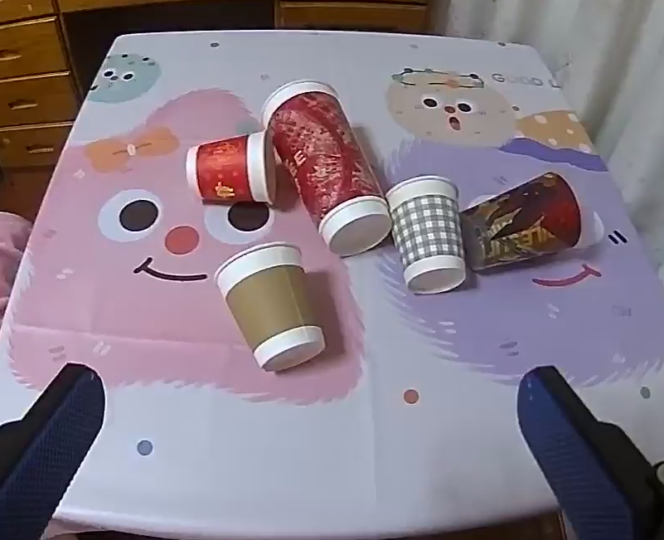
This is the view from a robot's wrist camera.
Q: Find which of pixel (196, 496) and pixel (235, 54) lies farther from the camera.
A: Pixel (235, 54).
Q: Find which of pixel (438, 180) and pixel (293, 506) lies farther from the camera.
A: Pixel (438, 180).
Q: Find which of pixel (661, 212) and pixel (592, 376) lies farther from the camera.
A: Pixel (661, 212).
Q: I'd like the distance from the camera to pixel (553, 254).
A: About 51.5cm.
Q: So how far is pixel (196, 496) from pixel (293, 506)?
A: About 7.5cm.
